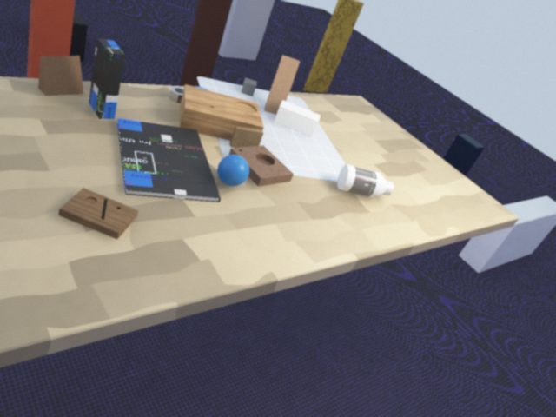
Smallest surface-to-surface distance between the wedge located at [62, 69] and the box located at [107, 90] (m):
0.037
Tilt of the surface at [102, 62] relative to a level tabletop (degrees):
90
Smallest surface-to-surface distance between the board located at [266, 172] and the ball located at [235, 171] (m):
0.026
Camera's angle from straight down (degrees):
57
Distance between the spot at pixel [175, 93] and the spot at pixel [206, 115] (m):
0.137
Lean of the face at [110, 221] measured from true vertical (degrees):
90
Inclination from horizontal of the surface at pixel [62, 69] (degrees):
65
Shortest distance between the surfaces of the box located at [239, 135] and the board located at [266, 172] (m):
0.008
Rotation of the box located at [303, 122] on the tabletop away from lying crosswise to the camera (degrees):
10
